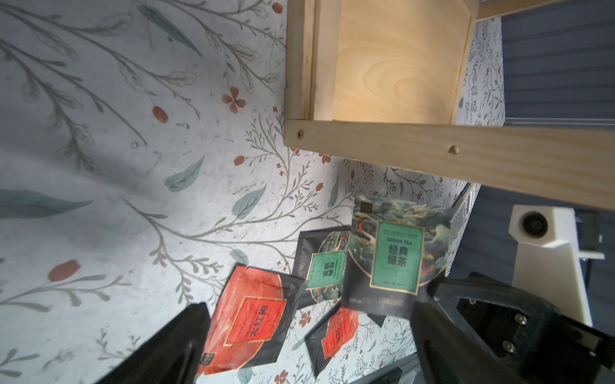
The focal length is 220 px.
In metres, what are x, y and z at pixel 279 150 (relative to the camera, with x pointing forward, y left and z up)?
(0.167, 0.021, 0.030)

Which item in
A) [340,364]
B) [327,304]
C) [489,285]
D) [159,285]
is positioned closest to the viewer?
[159,285]

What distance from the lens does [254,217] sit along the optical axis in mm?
165

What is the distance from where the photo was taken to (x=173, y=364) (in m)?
0.08

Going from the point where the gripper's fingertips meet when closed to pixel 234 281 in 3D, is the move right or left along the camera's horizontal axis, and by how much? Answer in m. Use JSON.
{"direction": "left", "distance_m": 0.055}

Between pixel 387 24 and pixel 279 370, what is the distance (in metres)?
0.32

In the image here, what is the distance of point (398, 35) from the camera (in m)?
0.19

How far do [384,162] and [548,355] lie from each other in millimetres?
187

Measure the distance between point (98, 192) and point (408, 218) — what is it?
18.8 centimetres

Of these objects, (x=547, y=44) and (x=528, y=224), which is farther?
(x=547, y=44)

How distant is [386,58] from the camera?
0.621 feet

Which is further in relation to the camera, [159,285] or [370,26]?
[370,26]

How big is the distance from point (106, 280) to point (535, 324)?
0.28 metres

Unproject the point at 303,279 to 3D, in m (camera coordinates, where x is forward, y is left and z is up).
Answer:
(0.217, 0.003, -0.083)

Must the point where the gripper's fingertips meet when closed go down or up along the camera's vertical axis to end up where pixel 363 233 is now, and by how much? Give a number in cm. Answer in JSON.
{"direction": "up", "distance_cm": 2.0}

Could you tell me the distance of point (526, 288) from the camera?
19.6 cm

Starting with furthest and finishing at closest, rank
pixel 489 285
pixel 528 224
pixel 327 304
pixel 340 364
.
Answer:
pixel 340 364 → pixel 327 304 → pixel 528 224 → pixel 489 285

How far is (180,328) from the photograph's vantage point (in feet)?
0.26

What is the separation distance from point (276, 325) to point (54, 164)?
0.19 m

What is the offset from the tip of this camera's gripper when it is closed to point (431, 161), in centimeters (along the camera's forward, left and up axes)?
(-0.5, -5.2, 6.2)

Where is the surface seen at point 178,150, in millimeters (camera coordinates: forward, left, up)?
(123, 74, 22)

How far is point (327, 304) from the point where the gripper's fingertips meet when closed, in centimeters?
18.3

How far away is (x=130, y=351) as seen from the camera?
0.426 feet

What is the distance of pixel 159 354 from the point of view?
0.07 meters

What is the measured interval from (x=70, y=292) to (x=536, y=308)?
28.7cm

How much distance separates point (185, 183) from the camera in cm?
13.0

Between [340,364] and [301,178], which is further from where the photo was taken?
[340,364]
